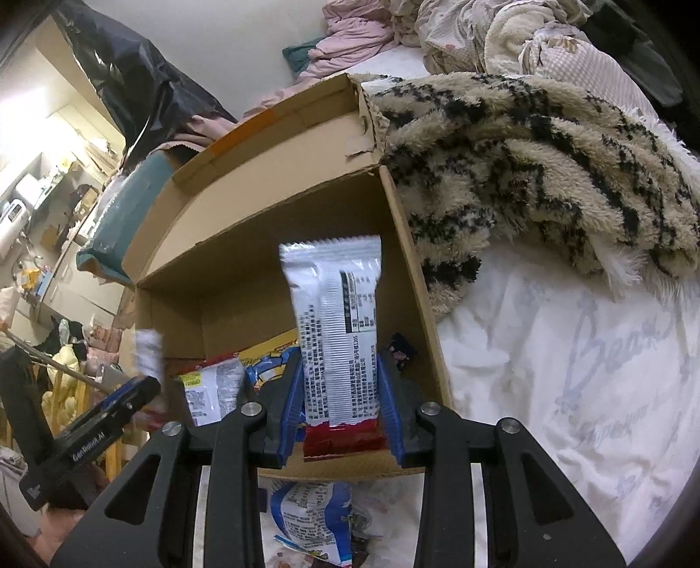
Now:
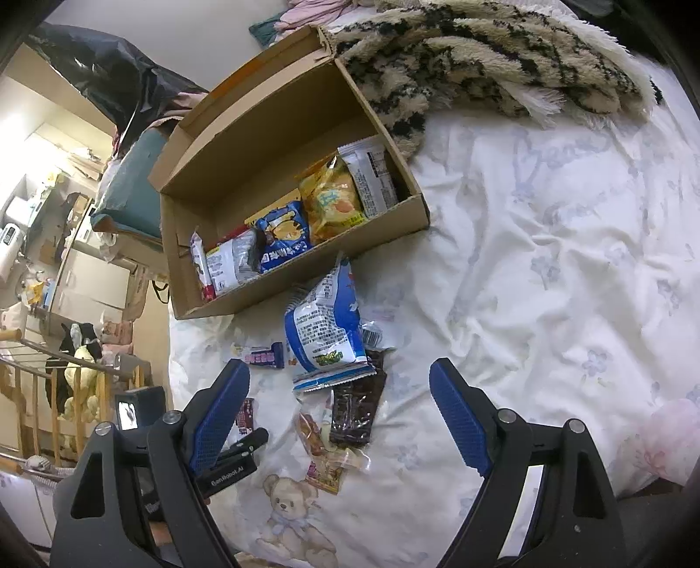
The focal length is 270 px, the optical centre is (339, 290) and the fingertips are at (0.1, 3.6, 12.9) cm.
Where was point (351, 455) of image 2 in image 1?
out of view
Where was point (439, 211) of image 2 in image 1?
[467, 403]
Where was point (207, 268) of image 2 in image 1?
[187, 402]
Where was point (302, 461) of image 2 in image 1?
out of view
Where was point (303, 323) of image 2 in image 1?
[291, 521]
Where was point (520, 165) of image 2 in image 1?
[576, 361]
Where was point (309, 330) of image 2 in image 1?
[297, 529]
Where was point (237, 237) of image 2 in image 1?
[223, 371]
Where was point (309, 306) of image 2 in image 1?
[299, 509]
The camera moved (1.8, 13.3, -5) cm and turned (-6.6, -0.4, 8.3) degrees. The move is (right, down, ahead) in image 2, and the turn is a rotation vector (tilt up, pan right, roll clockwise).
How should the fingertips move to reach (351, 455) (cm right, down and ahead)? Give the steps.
Same point in image 1: out of view, so can't triangulate
Depth by eye ≈ 20.1 cm
Right of the camera ≈ 1.1 cm
Down from the camera ≈ 14.2 cm
Offset = (right, down, depth) - fingertips = (1.1, 14.2, 20.1) - (0.1, 3.6, 12.9) = (1.0, 10.6, 7.2) cm
Between the fingers? no
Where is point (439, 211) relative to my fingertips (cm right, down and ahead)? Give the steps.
Same point in image 1: (467, 403)
Lens distortion: too large to triangulate
Depth by eye ≈ 24.4 cm
Right of the camera ≈ 9.9 cm
Down from the camera ≈ -7.7 cm
Offset = (right, down, depth) - fingertips = (9.9, -7.7, 24.4) - (0.1, 3.6, 12.9) = (9.8, -11.3, 11.5) cm
Between the fingers? no
